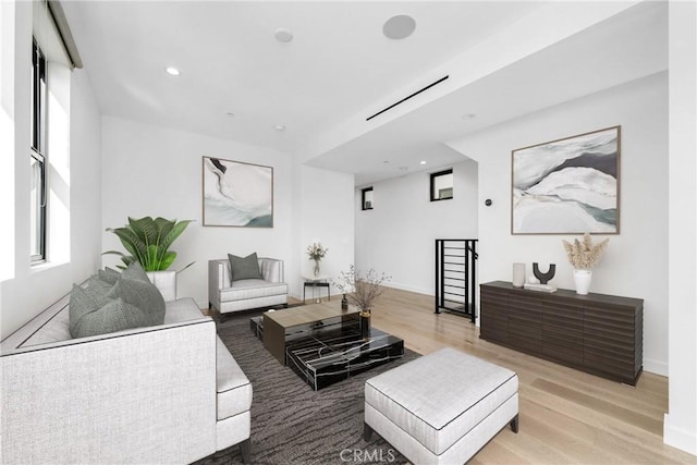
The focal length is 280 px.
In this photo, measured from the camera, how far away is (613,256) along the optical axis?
272 centimetres

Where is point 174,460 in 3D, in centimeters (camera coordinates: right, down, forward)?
(-75, 99, 123)

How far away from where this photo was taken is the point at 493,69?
2.33m

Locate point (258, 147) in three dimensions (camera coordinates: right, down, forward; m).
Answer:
(-1.65, -1.56, 5.22)

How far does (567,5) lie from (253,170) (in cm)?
454

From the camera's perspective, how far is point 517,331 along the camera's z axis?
2963 mm

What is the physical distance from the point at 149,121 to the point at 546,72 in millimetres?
4865

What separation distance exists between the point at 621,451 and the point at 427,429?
128 cm

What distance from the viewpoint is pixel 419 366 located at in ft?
5.62

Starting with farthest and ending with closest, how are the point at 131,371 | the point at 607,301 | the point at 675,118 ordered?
the point at 607,301
the point at 675,118
the point at 131,371

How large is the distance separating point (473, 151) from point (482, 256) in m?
1.39

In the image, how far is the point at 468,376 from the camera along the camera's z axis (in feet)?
5.22

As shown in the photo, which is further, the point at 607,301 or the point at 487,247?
the point at 487,247

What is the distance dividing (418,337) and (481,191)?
2043 mm

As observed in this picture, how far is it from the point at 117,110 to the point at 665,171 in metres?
6.04

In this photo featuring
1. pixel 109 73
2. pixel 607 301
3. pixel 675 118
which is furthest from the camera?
pixel 109 73

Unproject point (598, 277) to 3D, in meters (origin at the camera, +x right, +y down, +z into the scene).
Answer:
(2.46, 0.44, 2.80)

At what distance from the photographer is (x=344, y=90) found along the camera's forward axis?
3244 millimetres

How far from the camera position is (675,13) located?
5.30 feet

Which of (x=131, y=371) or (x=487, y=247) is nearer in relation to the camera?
(x=131, y=371)

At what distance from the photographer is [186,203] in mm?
4516

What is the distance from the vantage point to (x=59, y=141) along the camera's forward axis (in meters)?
2.25
